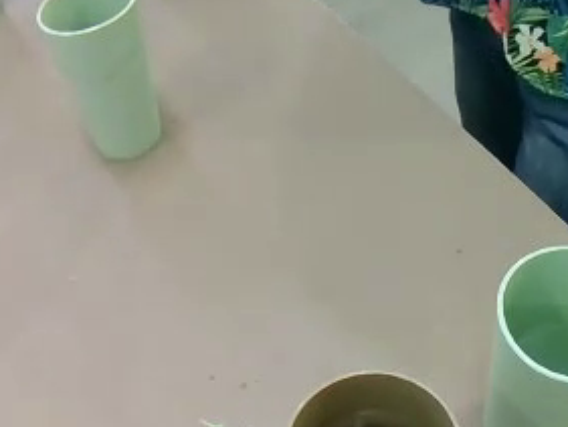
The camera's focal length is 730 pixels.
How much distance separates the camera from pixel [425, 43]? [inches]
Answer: approximately 86.7 in
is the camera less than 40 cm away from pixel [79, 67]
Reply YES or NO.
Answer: NO
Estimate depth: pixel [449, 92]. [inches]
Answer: approximately 80.7 in
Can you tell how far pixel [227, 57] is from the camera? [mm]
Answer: approximately 786 mm
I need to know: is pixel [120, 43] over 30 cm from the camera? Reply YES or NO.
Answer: YES
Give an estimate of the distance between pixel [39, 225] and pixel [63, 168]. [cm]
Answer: approximately 7.1 cm
